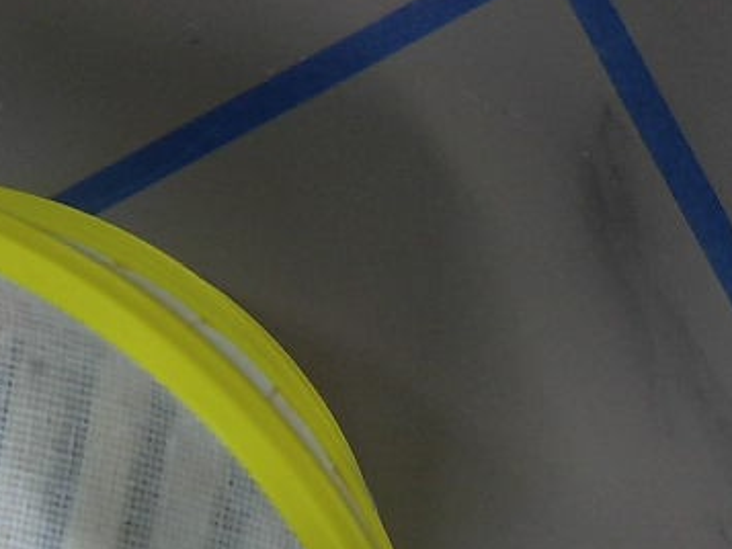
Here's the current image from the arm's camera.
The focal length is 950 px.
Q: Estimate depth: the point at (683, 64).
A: 26.1 cm.
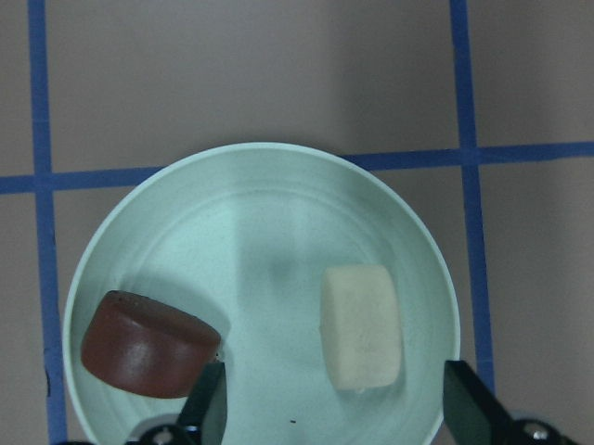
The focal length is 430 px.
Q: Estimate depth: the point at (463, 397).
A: 13.1 cm.
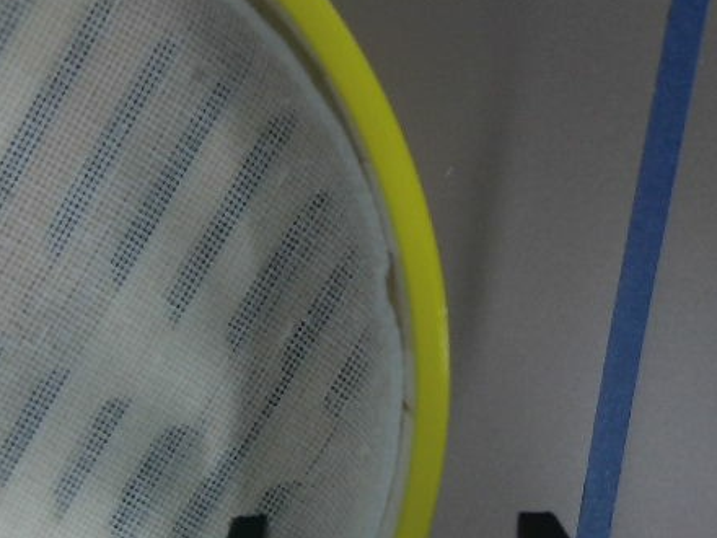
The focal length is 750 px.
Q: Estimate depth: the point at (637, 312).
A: 20.0 cm.
